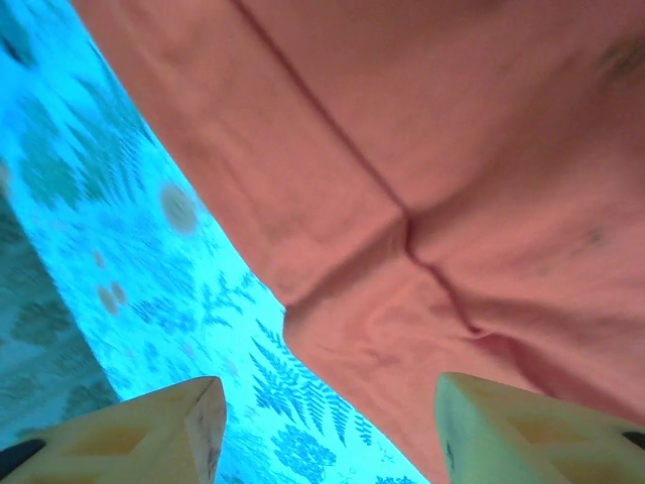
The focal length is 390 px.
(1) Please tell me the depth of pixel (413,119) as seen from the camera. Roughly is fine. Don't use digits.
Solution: Fifteen centimetres
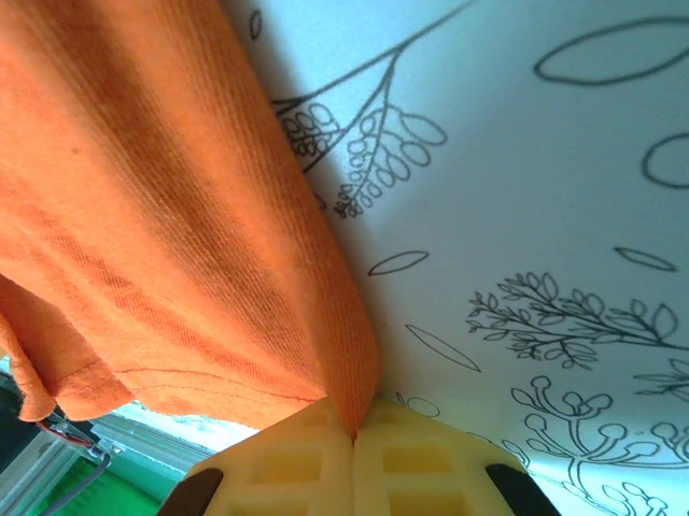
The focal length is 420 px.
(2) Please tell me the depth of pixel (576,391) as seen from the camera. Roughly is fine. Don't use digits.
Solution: Six centimetres
